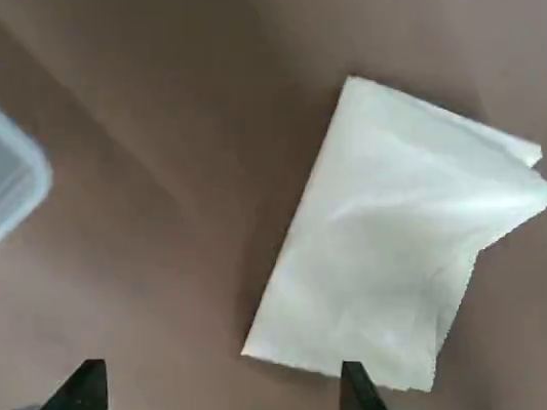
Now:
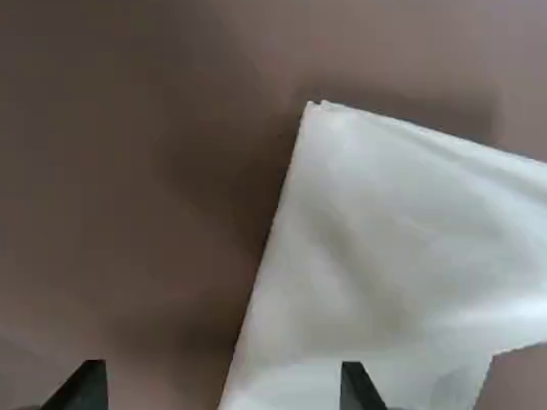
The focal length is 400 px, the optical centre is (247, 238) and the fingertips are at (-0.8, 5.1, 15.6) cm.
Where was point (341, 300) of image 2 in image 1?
[369, 195]
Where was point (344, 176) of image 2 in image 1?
[371, 123]
